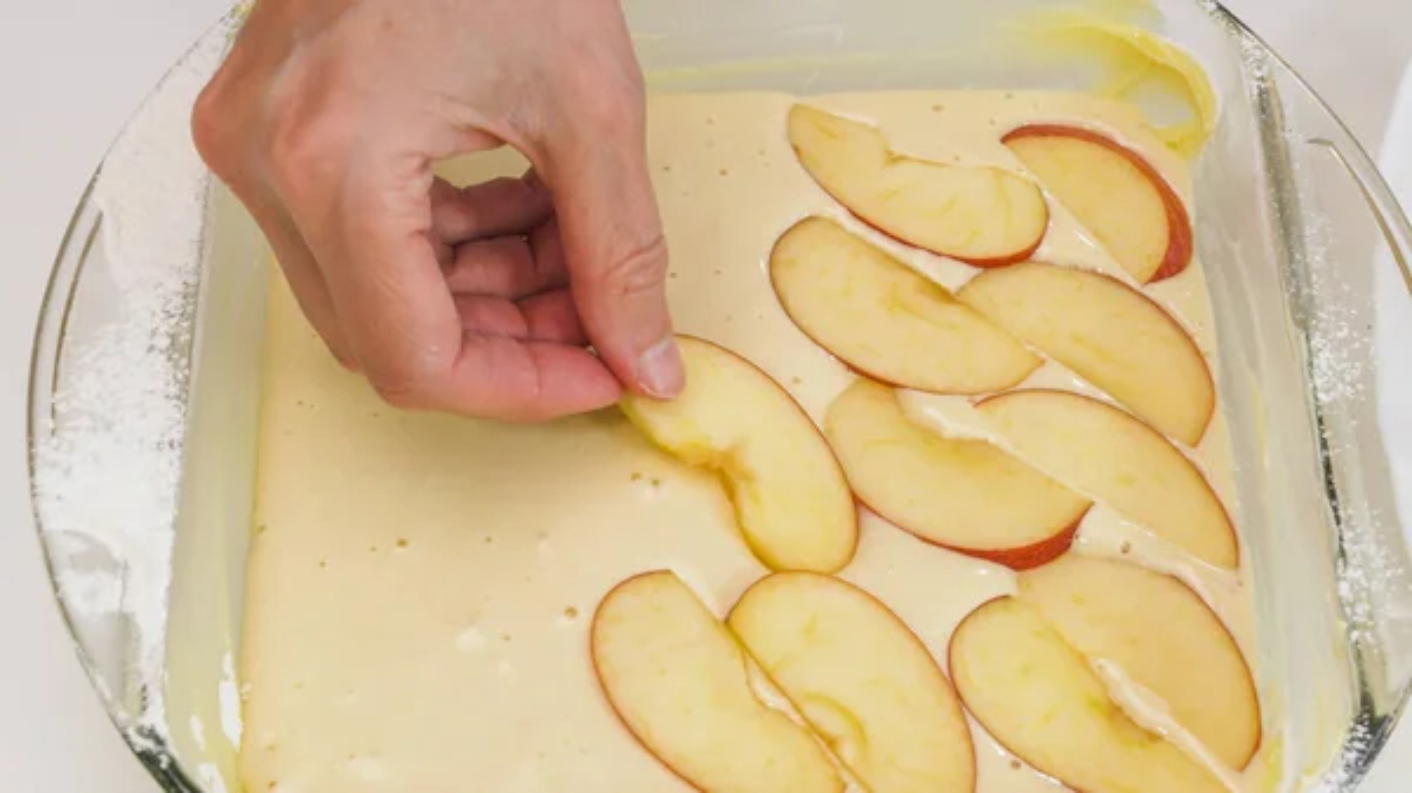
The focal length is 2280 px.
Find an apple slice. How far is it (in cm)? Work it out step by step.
Pixel: (921, 191)
Edge pixels: (789, 137), (1038, 241)
Span in pixels = √((1038 − 789)² + (241 − 137)²) = 270 px
Actual span ≈ 6.3 cm
Distance = focal length × actual span / span in pixels = 2280 × 6.3 / 270 = 53.2 cm
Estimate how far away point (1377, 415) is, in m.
0.49
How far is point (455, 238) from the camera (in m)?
0.49
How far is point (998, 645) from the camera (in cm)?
47.0
